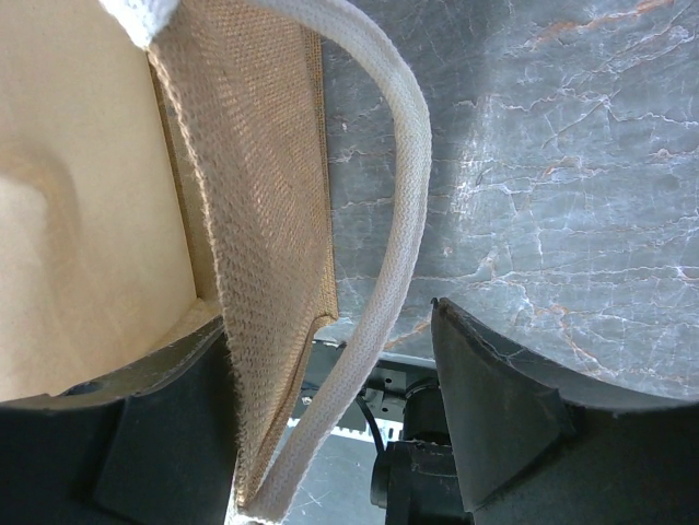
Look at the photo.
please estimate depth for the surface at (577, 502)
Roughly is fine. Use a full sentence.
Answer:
The surface at (577, 502) lies at roughly 63 mm from the camera.
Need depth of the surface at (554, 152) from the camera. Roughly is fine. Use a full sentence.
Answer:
The surface at (554, 152) appears at a camera distance of 292 mm.
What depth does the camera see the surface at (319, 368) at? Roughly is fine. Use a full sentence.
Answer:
The camera's distance to the surface at (319, 368) comes out to 426 mm.
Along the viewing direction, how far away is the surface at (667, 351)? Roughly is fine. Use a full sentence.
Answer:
The camera is separated from the surface at (667, 351) by 345 mm.
